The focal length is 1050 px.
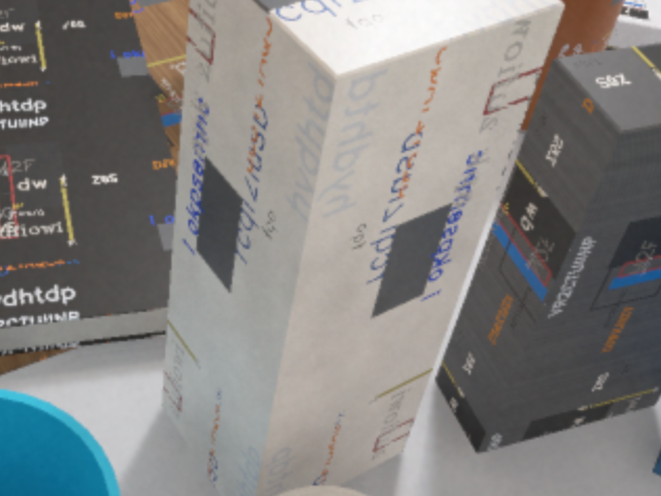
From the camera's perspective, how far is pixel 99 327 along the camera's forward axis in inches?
17.47

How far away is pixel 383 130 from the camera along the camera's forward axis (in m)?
0.274

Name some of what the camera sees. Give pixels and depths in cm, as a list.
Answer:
- box (335, 181): 27.6 cm

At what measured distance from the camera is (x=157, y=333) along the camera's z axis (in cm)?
45.6

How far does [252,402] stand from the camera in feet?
1.163

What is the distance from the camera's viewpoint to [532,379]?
1.361 feet

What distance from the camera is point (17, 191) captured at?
477 mm

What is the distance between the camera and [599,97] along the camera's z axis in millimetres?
331

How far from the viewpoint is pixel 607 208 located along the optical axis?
0.347 meters
